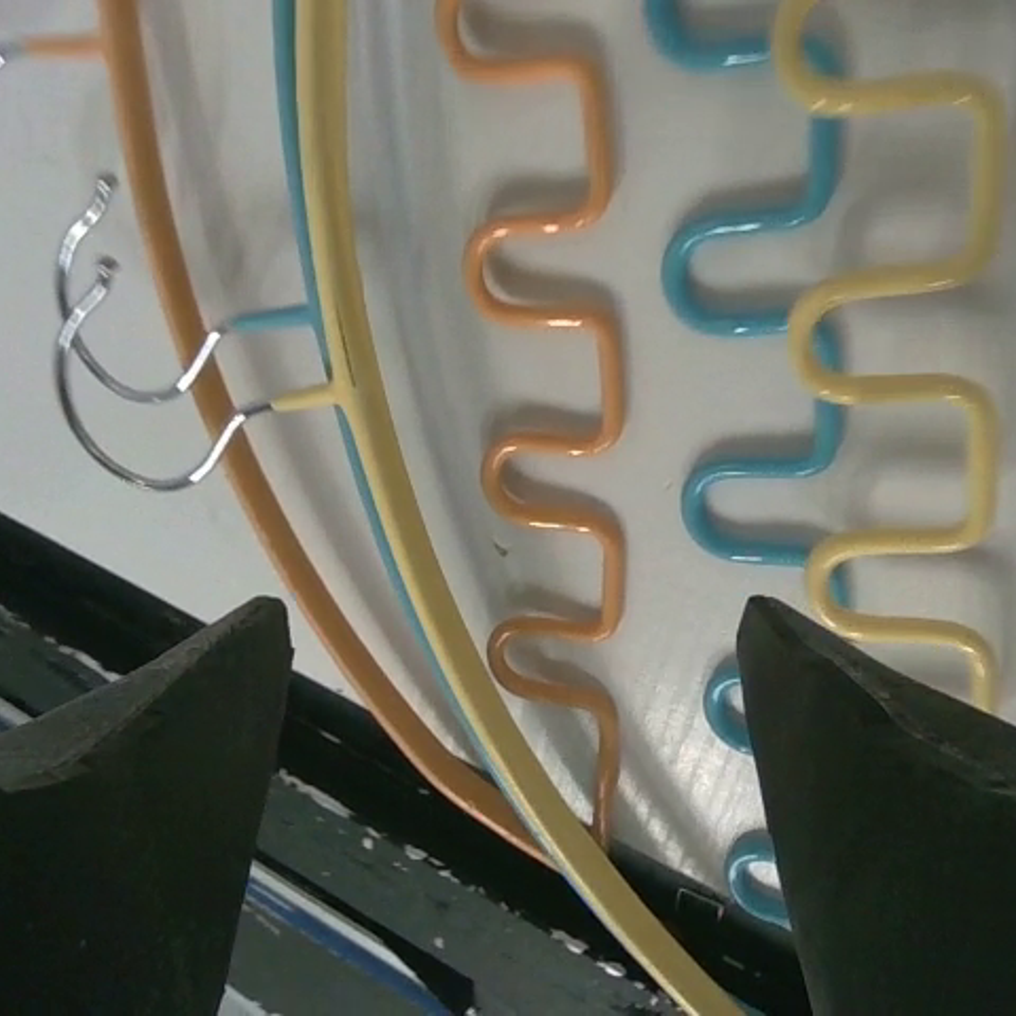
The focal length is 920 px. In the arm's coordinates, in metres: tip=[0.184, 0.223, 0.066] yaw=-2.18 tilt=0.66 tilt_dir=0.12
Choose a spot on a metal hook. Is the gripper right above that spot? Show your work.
Metal hook: at (83, 307)
Going straight down, the gripper lands at: (641, 486)
Offset right in the picture: about -0.162 m
Offset up in the picture: about 0.024 m
Picture right, in the arm's axes = (cos(yaw), sin(yaw)) = (cos(-2.18), sin(-2.18)) = (-0.572, -0.820)
Picture up, in the arm's axes = (-sin(yaw), cos(yaw)) = (0.820, -0.572)
Move = offset right * picture right + offset up * picture up = -0.162 * (-0.572, -0.820) + 0.024 * (0.820, -0.572) = (0.112, 0.119) m
New position = tip + move = (0.184, 0.223) + (0.112, 0.119) = (0.296, 0.342) m
Distance to move = sqrt(0.112^2 + 0.119^2) = 0.163 m
Lined up (within 0.02 m)? 0.163 >= 0.02, so no
